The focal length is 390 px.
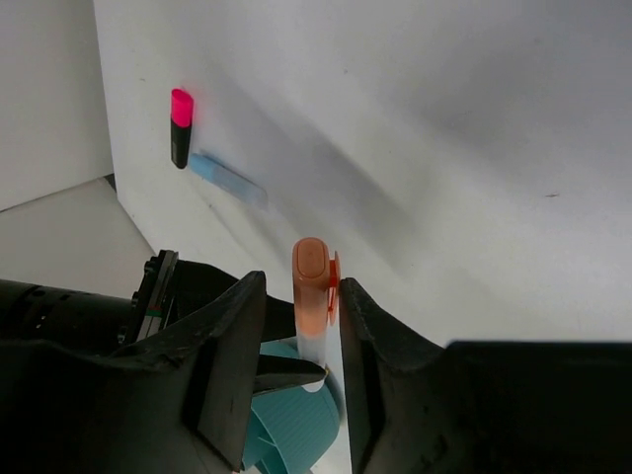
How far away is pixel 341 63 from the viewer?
0.838ft

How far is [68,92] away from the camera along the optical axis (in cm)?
62.2

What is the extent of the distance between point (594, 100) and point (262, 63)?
233 mm

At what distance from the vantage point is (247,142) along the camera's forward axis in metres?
0.371

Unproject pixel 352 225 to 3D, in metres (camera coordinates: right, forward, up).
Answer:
(0.029, 0.312, 0.012)

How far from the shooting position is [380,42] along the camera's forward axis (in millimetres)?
229

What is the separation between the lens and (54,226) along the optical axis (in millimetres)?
720

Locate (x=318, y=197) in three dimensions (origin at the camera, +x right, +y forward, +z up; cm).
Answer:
(0.2, 32.8, 3.6)

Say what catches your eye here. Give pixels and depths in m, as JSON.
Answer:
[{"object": "pink-tipped black highlighter", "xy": [180, 128], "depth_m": 0.431}, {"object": "pale blue pen", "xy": [227, 180], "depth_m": 0.404}]

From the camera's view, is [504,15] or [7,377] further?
[504,15]

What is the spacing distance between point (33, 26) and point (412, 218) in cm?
58.7

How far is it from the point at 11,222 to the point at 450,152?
78.8 centimetres

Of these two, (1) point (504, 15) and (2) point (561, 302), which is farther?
(2) point (561, 302)

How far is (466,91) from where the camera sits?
20.5cm

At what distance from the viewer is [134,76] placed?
1.619 ft

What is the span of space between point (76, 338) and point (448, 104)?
23.1 centimetres

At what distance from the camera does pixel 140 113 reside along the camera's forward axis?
0.526 metres

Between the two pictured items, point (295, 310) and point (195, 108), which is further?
point (195, 108)
